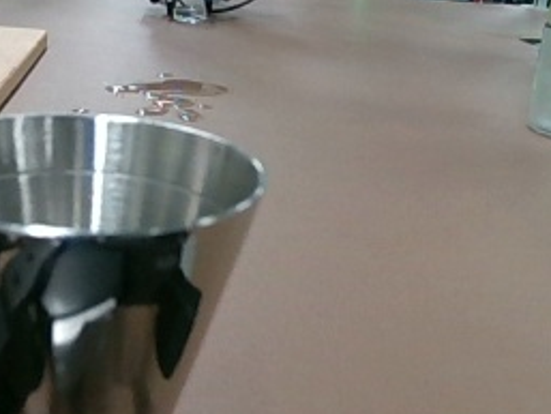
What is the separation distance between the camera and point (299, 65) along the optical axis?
0.85 m

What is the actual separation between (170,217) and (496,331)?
24.7 centimetres

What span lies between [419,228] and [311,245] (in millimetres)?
70

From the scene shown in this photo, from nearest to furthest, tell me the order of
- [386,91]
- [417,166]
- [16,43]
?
[417,166], [16,43], [386,91]

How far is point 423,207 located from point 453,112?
0.27 meters

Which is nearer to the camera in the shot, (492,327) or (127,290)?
(127,290)

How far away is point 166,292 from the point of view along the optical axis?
0.290 feet

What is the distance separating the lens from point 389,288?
1.186ft

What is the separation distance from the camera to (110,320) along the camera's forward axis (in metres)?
0.09

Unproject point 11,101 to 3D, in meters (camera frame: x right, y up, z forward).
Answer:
(-0.192, 0.076, 0.586)

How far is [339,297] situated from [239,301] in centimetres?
4.3

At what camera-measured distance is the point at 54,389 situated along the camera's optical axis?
90mm

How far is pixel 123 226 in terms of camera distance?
0.12m

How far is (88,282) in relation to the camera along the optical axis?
83 mm

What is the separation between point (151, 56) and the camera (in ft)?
2.68

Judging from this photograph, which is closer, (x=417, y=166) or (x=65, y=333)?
(x=65, y=333)

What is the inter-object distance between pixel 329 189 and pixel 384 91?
31.8 cm

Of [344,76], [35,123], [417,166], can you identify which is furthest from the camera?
[344,76]

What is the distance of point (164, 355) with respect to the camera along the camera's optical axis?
0.310 feet

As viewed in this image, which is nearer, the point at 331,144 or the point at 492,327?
the point at 492,327

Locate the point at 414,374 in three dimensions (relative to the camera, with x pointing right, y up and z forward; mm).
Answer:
(48, -58, 295)

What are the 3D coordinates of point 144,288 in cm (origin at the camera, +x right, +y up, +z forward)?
(-1.4, -0.8, 8.6)

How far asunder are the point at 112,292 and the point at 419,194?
0.42 meters
